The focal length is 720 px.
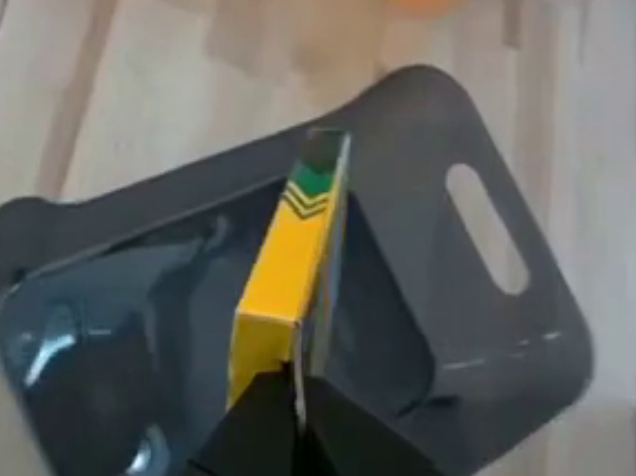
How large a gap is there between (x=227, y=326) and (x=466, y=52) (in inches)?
9.69

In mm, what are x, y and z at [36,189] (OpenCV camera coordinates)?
(-123, -22, 302)

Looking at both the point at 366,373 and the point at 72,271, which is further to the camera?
the point at 366,373

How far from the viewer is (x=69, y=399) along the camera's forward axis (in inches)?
10.88

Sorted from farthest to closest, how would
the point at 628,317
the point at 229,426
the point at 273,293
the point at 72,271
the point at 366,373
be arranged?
the point at 628,317, the point at 366,373, the point at 72,271, the point at 273,293, the point at 229,426

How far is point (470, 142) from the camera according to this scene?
0.44 m

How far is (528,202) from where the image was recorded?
1.460ft

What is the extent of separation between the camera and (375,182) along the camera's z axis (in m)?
0.40

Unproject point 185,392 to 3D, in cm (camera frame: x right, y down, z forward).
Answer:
(-5.7, 6.6, 29.9)

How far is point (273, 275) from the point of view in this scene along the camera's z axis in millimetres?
110

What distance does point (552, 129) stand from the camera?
1.565 feet

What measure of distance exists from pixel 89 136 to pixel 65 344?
0.10 metres

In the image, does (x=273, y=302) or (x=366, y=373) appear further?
(x=366, y=373)

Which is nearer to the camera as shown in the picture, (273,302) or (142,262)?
(273,302)

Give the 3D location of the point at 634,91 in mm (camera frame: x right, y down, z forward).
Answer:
(216, -100, 534)

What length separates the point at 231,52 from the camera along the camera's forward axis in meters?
0.38

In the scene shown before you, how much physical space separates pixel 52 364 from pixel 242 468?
23.0cm

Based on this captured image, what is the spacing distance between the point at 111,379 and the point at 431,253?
0.19 m

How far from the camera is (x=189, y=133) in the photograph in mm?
349

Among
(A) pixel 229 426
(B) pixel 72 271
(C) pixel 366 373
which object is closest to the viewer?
(A) pixel 229 426

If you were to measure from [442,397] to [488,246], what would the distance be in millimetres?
96

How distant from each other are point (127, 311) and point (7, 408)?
63 millimetres

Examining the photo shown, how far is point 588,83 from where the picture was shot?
511 millimetres
